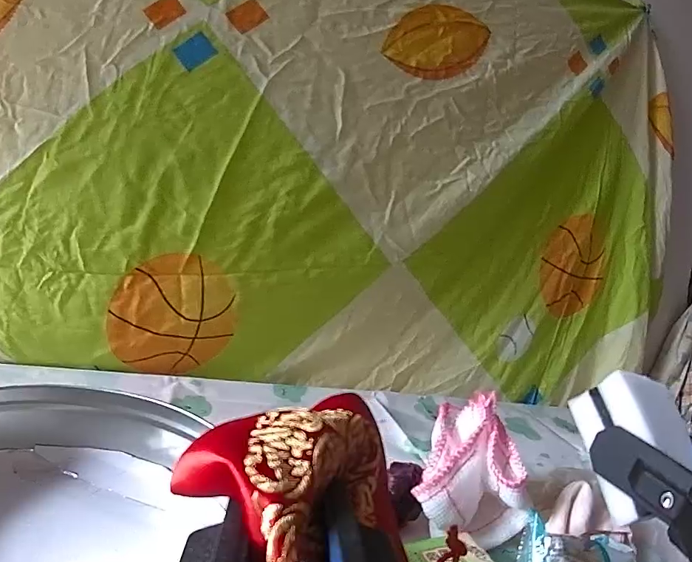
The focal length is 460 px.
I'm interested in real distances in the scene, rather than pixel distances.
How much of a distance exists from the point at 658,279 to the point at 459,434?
61.2 centimetres

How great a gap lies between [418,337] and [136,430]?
393 millimetres

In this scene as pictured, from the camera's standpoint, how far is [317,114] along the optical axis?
475mm

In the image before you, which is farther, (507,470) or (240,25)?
(240,25)

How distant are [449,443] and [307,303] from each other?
27.7 cm

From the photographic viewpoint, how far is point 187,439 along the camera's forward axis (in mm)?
253

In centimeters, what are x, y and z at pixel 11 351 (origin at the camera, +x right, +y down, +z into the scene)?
(-38.9, 6.3, 41.9)

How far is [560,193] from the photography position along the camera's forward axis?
1.961 feet

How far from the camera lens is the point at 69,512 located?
0.210 meters

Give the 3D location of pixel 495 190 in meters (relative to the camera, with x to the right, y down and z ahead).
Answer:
(0.193, -0.122, 0.558)

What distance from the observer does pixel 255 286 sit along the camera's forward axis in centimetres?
48.7

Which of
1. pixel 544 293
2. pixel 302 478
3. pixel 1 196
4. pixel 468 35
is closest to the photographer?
pixel 302 478

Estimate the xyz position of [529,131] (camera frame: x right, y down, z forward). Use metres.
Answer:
(0.249, -0.211, 0.558)

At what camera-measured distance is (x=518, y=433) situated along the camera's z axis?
500 millimetres

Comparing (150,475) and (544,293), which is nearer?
(150,475)

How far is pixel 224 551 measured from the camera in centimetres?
7.3

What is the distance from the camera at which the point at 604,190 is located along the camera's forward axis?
0.616 meters

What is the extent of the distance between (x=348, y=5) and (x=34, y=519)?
57.7 cm

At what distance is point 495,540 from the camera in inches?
10.30

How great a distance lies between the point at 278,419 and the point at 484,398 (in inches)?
8.54

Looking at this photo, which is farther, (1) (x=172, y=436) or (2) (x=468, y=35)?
(2) (x=468, y=35)

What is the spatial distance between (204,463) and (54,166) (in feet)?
1.445

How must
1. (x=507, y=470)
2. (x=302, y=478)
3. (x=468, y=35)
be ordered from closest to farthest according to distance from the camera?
(x=302, y=478), (x=507, y=470), (x=468, y=35)
